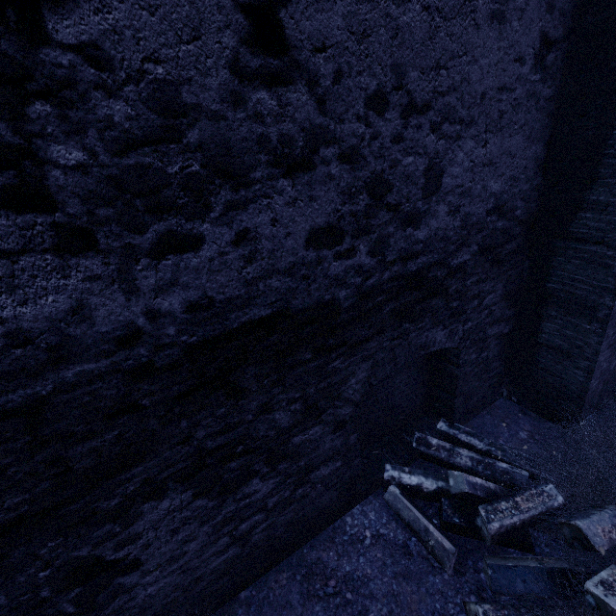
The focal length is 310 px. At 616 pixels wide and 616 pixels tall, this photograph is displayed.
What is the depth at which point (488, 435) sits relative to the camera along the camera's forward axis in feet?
12.3

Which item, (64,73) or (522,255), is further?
(522,255)

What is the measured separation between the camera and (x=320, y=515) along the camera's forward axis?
2.90 m

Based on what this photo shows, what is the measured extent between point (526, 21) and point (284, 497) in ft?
13.4

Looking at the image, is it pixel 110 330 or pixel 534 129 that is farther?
pixel 534 129

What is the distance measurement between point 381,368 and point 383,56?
7.13 ft

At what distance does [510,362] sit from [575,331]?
0.91 metres

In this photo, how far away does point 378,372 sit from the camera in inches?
105

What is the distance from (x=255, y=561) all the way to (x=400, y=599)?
121cm

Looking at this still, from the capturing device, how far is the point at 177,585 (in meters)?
2.24

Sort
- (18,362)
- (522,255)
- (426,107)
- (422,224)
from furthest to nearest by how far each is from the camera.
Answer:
(522,255), (422,224), (426,107), (18,362)

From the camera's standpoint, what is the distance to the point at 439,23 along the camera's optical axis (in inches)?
74.2

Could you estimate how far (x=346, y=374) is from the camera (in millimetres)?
2459

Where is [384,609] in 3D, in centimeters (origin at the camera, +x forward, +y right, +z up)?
(243, 60, -238)

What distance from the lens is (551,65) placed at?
2.57 meters

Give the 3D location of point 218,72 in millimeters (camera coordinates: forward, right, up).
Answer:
(1385, -405, 1058)

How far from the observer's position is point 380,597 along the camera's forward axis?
2498 mm

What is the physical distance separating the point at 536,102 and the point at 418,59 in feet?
4.86

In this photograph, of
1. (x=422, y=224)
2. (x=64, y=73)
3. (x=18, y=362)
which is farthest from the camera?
(x=422, y=224)

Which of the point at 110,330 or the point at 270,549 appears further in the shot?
the point at 270,549

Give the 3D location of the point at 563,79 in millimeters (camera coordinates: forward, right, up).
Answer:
(2711, 2249, 2012)

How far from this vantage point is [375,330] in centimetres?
248

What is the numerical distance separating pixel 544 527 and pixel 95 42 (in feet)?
14.5
